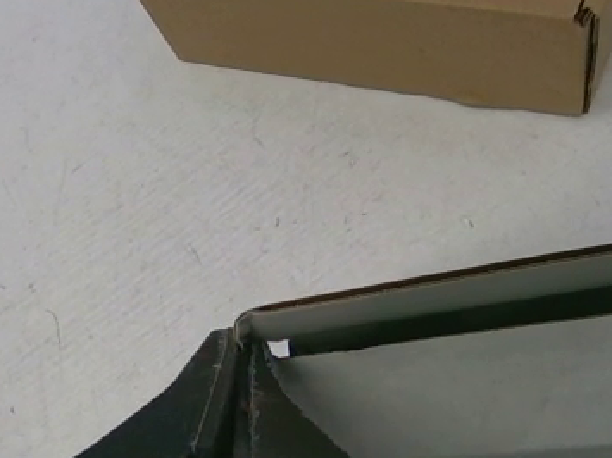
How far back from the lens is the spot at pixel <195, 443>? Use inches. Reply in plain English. The spot at pixel <195, 443> appears at a camera distance of 3.3 in.
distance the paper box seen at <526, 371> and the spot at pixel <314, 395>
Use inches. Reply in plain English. As the crow flies, the paper box seen at <526, 371> to the spot at pixel <314, 395> is 1.6 in.
